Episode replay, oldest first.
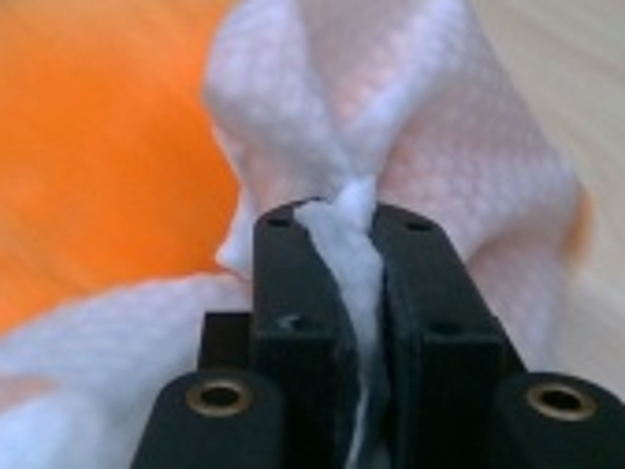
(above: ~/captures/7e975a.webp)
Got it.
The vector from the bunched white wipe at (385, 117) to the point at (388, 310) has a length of 4.2 cm.
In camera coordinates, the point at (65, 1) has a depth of 13.1 cm.
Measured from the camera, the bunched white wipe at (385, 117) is 12.0 cm away.
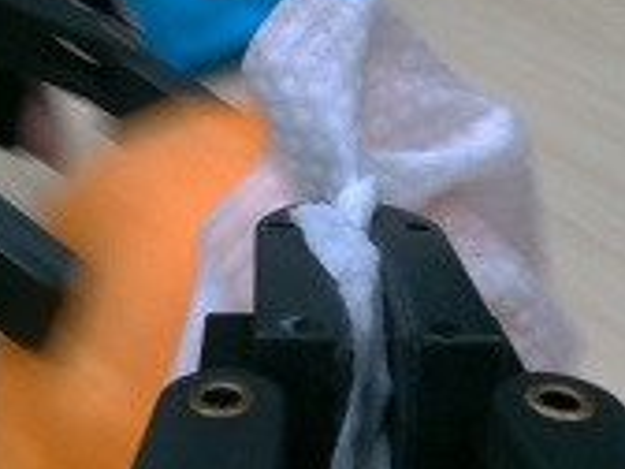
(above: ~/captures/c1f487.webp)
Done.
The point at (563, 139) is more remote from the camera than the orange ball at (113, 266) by 21.9 cm.
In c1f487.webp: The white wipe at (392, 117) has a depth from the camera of 14.1 cm.
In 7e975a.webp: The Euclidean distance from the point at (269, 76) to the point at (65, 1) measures 4.6 cm.
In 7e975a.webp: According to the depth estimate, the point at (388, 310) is 8.6 cm from the camera.
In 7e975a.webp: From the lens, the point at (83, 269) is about 11.3 cm away.
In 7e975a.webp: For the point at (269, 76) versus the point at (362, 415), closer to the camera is the point at (362, 415).
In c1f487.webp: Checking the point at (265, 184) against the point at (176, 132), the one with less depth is the point at (265, 184).
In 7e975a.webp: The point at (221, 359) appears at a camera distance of 8.3 cm.
